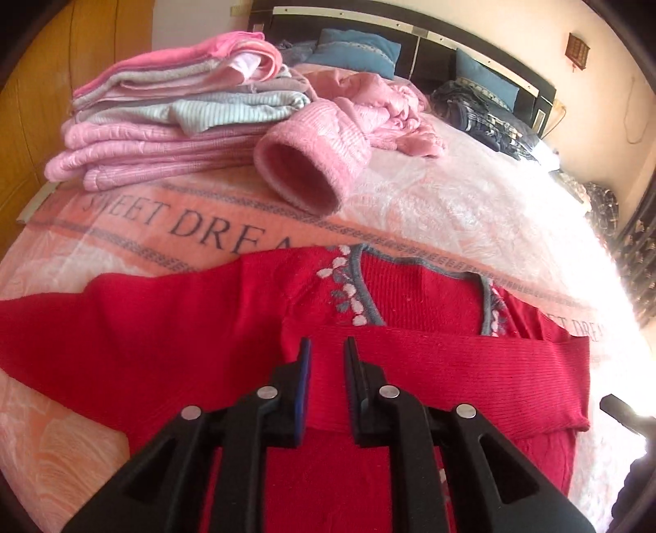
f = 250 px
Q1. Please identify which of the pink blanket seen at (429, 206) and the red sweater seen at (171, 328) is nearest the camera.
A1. The red sweater is closest.

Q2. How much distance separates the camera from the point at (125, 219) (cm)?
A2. Its depth is about 23.2 centimetres.

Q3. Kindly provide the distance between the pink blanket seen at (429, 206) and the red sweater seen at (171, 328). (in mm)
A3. Around 361 millimetres.

